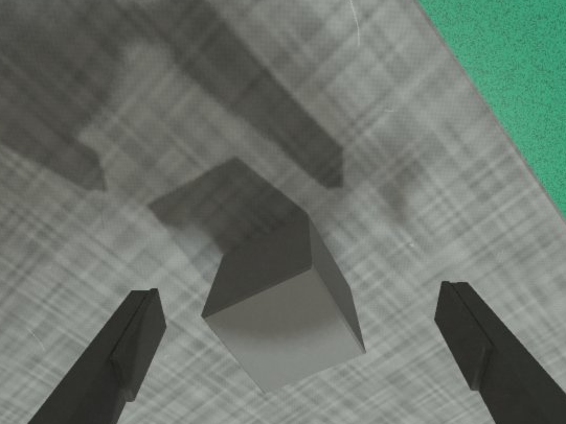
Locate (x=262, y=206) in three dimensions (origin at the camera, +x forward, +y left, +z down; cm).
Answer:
(15.2, 0.9, -0.2)

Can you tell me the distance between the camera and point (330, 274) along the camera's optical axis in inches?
5.30

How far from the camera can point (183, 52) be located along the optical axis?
0.429 ft

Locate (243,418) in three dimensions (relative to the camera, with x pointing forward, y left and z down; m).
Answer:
(0.203, 0.023, 0.118)

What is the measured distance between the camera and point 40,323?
0.18 meters

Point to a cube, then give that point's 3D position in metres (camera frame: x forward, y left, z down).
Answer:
[284,307], at (0.120, 0.000, 0.032)

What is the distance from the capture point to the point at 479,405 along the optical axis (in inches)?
7.70

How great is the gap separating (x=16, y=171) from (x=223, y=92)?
0.09 meters

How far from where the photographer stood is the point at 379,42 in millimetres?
127

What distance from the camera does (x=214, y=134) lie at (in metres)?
0.14

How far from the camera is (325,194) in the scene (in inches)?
5.89

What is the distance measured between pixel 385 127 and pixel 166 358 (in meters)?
0.16

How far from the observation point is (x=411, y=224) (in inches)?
6.04

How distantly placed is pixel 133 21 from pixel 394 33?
91 mm

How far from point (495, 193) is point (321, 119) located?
8.0cm

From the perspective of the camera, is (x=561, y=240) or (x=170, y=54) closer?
(x=170, y=54)

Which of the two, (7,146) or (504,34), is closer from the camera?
(7,146)
